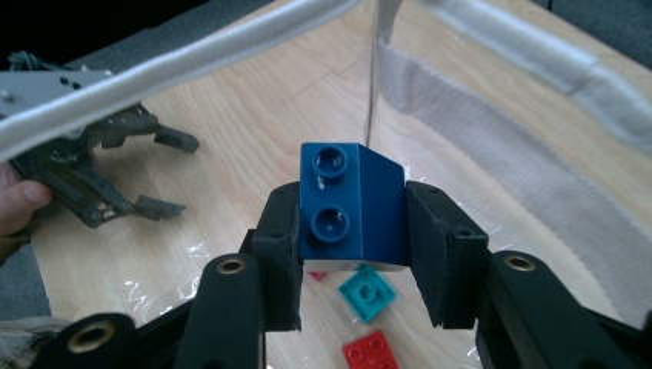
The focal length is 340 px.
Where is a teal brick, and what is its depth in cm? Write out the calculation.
Location: (368, 291)
Opposite edges: (350, 277), (382, 309)
Size in the image = sqrt((382 - 350)**2 + (309 - 277)**2) = 45 px
True size ~ 3.3 cm
Distance from the camera = focal length * true size / size in the image = 340 * 3.3 / 45 = 24.9 cm
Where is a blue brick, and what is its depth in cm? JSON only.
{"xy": [354, 192], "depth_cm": 9.1}
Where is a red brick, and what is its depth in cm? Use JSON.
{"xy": [374, 354], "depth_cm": 23.1}
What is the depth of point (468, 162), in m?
0.314
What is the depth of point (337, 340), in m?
0.254
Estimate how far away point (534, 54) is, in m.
0.100
